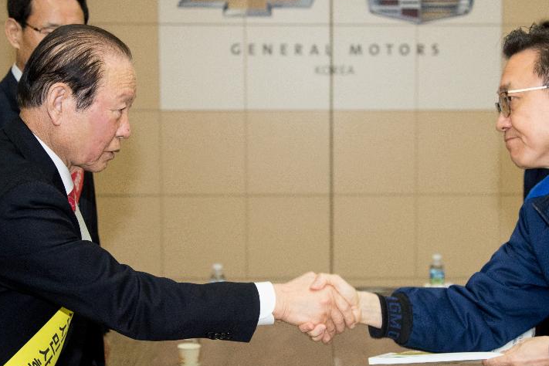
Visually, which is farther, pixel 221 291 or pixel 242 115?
pixel 242 115

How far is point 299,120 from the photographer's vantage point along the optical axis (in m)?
6.77

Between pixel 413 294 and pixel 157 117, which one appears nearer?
pixel 413 294

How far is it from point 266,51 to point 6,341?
202 inches

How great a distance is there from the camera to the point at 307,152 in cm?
678

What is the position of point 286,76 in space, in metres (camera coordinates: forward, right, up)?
(6.74, 0.09, 0.79)

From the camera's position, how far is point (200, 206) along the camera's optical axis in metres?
6.84

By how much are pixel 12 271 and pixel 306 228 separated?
16.9 feet

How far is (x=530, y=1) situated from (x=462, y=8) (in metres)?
0.50

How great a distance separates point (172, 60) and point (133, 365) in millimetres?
2275

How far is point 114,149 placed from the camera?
2067 mm

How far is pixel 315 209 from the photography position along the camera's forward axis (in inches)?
268

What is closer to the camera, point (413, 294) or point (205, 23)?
point (413, 294)

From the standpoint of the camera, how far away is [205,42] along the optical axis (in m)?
6.71

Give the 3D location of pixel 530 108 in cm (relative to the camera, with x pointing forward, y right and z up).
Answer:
(199, 57, 17)

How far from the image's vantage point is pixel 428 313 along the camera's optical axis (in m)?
2.30

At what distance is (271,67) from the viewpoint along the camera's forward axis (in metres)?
6.73

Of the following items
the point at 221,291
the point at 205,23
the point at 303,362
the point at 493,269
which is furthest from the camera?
the point at 205,23

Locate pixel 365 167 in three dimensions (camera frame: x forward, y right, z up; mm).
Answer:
(6774, 687, 114)

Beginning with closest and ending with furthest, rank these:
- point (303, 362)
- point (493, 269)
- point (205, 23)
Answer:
1. point (493, 269)
2. point (303, 362)
3. point (205, 23)

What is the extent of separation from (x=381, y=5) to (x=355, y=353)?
3.99m

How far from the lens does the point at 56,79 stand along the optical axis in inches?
74.9

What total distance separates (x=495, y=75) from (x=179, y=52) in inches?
92.3
